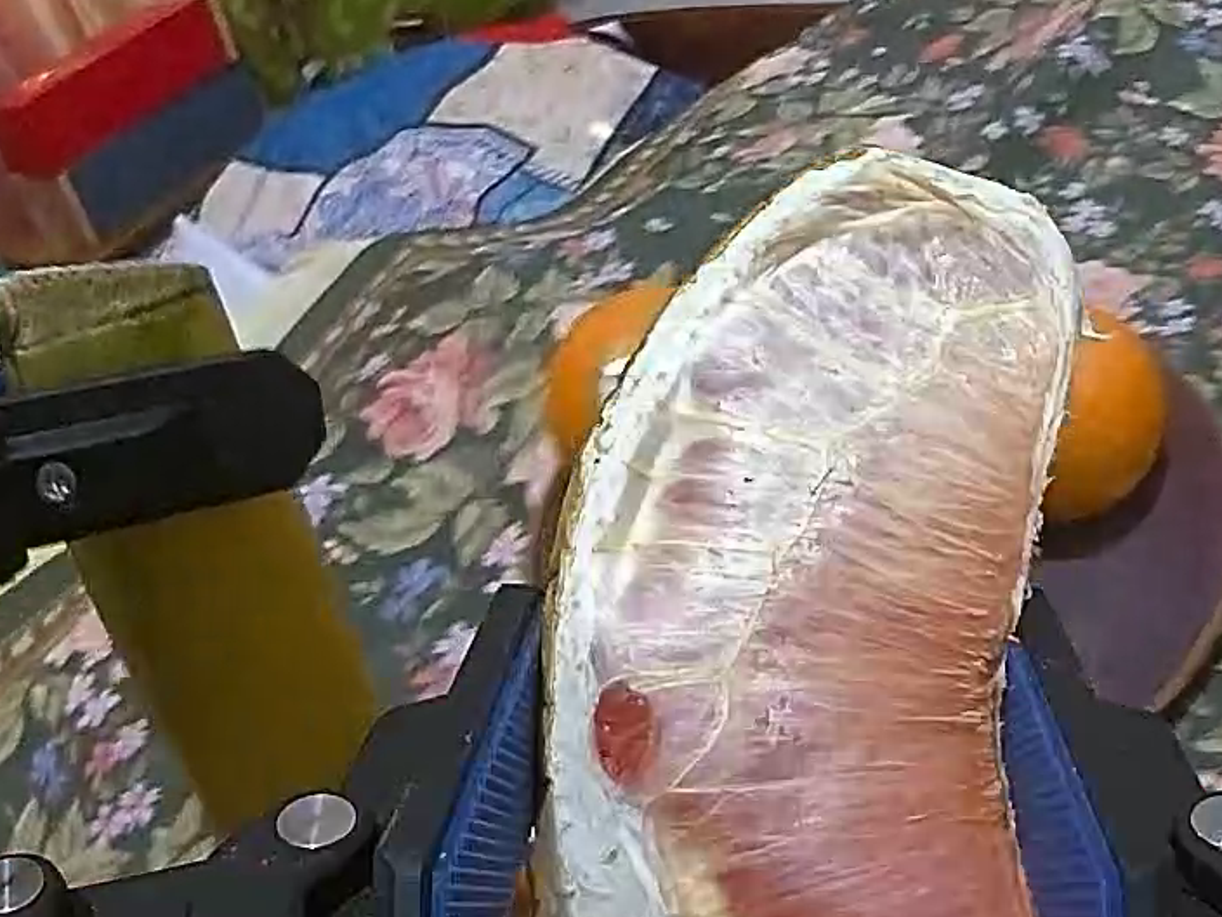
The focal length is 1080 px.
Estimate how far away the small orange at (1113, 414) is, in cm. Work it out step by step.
True size ≈ 5.1 cm
Edges: (1093, 517), (1132, 326)
Apparent size = √((1132 − 1093)² + (517 − 326)²) = 195 px
Depth = focal length × true size ÷ apparent size = 1080 × 5.1 ÷ 195 = 28.2 cm
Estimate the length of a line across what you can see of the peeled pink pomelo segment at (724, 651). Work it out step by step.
True size ≈ 4.6 cm
Edges: (547, 644), (1001, 664)
Apparent size = √((1001 − 547)² + (664 − 644)²) = 454 px
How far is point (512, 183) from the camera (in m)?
0.96
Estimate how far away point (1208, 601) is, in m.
0.23
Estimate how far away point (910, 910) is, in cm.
9.2
